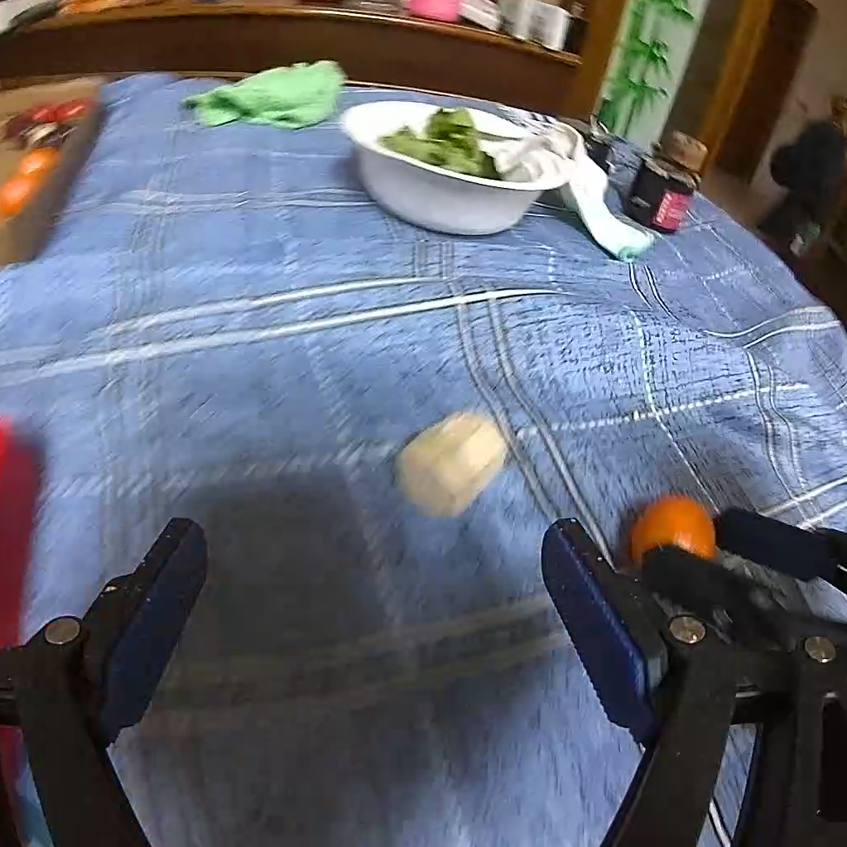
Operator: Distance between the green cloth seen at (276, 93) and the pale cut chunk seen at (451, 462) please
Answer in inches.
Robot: 16.0 inches
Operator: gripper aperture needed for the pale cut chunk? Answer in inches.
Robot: 1.6 inches
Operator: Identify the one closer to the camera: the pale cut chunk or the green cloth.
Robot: the pale cut chunk
